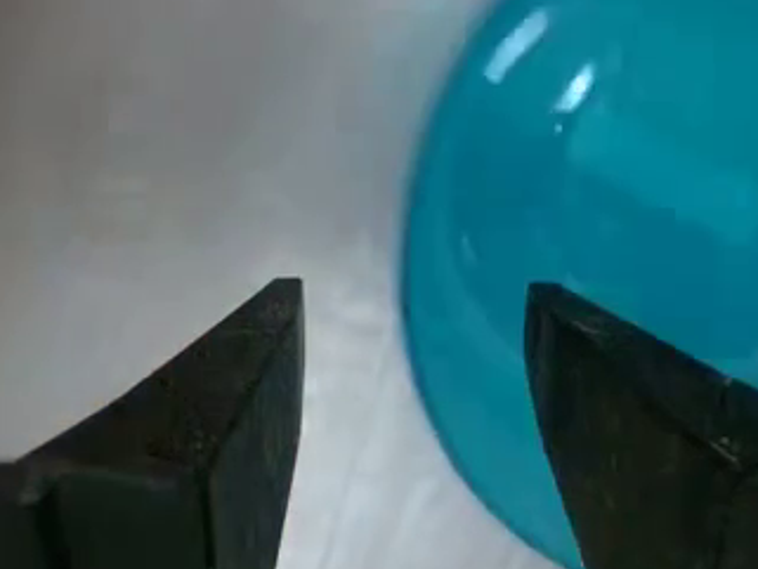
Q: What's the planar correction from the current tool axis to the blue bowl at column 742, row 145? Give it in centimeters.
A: 7 to the right and 1 up
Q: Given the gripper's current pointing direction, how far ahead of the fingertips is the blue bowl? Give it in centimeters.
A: 5
